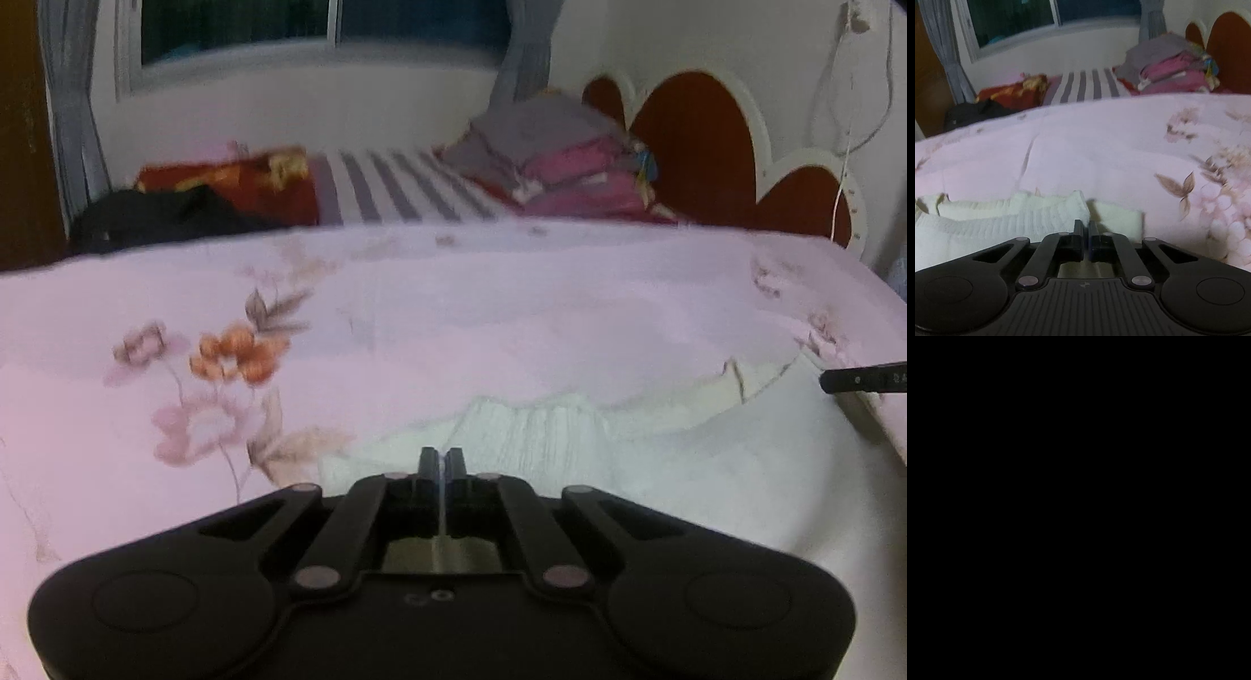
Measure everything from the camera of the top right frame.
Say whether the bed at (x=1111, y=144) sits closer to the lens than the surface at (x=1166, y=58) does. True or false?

true

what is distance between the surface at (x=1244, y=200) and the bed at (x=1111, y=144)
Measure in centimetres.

18.4 centimetres or so.

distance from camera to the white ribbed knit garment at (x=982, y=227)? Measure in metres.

About 0.166 metres from the camera.

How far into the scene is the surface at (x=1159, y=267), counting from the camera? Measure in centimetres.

That's 6.4 centimetres.

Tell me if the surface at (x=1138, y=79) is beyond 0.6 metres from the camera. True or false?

true

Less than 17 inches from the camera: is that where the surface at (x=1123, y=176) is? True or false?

true

